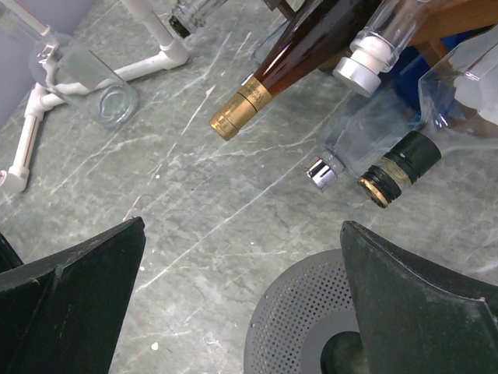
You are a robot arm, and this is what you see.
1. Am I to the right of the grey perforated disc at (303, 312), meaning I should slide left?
nope
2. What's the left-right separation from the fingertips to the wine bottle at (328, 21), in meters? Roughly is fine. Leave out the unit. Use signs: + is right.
0.07
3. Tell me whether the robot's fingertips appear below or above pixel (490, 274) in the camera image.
above
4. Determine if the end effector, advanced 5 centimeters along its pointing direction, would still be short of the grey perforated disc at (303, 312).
nope
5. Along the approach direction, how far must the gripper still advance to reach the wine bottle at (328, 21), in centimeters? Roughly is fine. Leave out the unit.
23
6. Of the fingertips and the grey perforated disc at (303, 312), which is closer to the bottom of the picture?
the grey perforated disc at (303, 312)
